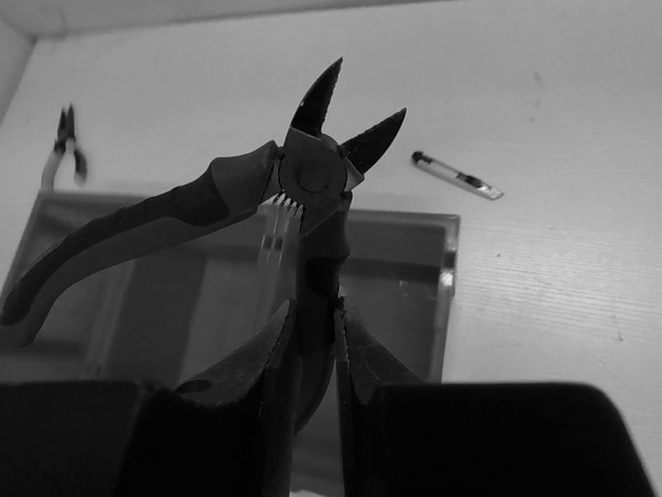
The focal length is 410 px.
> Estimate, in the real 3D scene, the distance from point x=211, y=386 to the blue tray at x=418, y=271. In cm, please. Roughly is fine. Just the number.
36
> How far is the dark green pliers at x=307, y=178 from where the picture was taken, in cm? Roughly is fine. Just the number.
11
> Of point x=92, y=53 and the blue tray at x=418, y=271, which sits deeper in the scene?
point x=92, y=53
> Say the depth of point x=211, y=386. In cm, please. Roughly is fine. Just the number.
7
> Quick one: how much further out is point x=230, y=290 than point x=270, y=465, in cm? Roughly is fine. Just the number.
41
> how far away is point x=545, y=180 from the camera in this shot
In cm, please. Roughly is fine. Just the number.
41
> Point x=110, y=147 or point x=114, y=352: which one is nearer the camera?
point x=114, y=352
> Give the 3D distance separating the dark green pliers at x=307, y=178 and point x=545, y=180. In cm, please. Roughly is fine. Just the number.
38
